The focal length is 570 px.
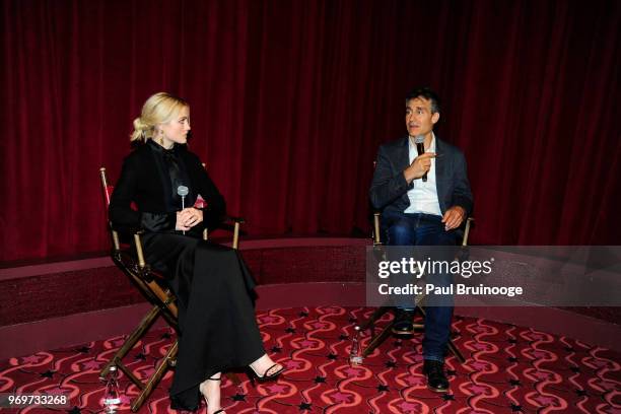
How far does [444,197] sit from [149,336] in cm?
204

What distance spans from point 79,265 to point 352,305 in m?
1.96

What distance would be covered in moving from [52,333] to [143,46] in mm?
1829

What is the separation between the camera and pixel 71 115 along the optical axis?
3.39 meters

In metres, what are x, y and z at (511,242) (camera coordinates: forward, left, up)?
(4.54, -1.60, -0.28)

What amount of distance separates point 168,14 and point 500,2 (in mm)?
2511

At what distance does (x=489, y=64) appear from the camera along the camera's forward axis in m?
4.49

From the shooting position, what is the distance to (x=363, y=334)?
3783mm

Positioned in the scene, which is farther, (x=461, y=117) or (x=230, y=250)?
(x=461, y=117)

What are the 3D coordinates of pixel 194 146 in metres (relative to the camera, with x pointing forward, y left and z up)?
(3.99, 0.81, 0.42)

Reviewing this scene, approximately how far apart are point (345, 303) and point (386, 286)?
375 mm

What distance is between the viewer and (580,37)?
4.14 m

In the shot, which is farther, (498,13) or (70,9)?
(498,13)

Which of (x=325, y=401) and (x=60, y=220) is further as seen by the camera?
(x=60, y=220)

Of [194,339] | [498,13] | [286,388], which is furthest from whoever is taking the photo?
[498,13]

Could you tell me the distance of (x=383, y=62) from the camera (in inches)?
185

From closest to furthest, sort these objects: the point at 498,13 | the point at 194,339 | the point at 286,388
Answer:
the point at 194,339 < the point at 286,388 < the point at 498,13

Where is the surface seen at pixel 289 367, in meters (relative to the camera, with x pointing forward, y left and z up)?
(3.24, 0.12, -0.91)

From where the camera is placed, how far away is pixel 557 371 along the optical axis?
3.40 meters

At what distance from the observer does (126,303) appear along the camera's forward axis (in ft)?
11.9

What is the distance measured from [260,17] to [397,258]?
204cm

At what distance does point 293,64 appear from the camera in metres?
4.35

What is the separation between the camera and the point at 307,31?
4.36m
